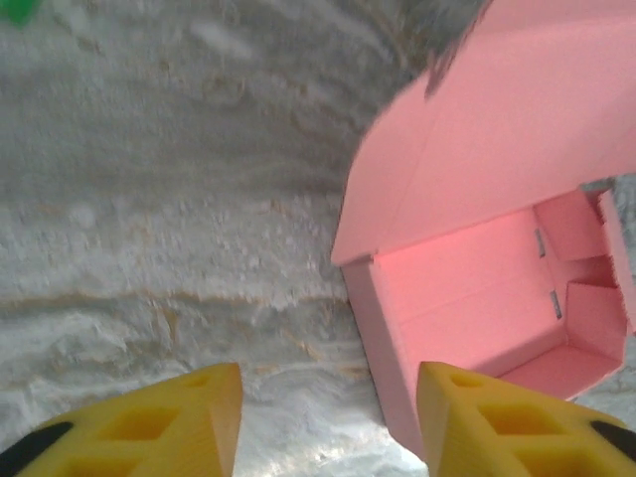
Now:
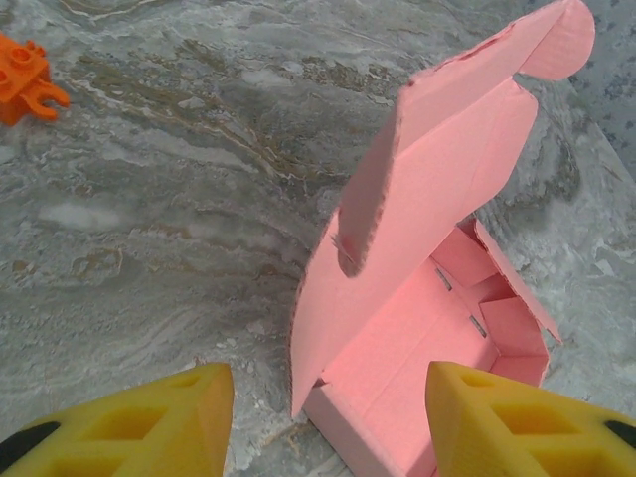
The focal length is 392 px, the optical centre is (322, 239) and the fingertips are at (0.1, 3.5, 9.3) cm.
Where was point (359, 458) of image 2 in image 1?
[381, 358]
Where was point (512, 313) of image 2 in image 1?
[601, 305]
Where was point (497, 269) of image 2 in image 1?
[605, 250]
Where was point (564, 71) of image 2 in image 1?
out of view
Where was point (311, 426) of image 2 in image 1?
[347, 306]
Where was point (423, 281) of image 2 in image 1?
[517, 232]
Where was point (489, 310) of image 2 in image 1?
[576, 293]
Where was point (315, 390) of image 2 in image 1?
[363, 267]
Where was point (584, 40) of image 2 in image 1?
out of view
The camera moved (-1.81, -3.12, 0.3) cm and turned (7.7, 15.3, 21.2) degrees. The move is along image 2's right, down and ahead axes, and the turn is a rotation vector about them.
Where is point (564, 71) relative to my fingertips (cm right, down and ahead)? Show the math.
In image 1: out of view, so can't triangulate
Depth ~ 19.5 cm
Right of the camera ~ 12.2 cm
Down from the camera ~ -8.5 cm
Offset = (right, down, depth) - fingertips = (12.2, -8.5, 19.5) - (0.1, 3.5, 9.3) = (12.1, -12.0, 10.2) cm
Between the fingers? no
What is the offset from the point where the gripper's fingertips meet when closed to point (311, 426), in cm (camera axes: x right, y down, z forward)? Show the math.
In image 1: (347, 306)
Lens distortion: small
Without the rotation = (347, 306) rotated by (-7.7, -15.3, -21.2) degrees = (276, 367)
Disparity in y = 367 - 426 = -59 px
Pixels from centre = 367 - 239 = 128 px
Depth = (focal length * move down - pixels from centre * move ahead) / disparity = (392 * (-3.12) - 128 * 0.3) / (-59) = (-1223.04 - 38.4) / (-59) = -1261.44 / (-59) = 21.4 cm
Right of the camera = (x - centre x) * depth / focal length = (311 - 322) * 21.4 / 392 = -0.6 cm
Down from the camera = (y - centre y) * depth / focal length = (426 - 239) * 21.4 / 392 = 10.2 cm
Offset = (right, down, depth) - fingertips = (-0.6, 10.2, 21.4) - (0.1, 3.5, 9.3) = (-0.7, 6.7, 12.1) cm
Between the fingers? no
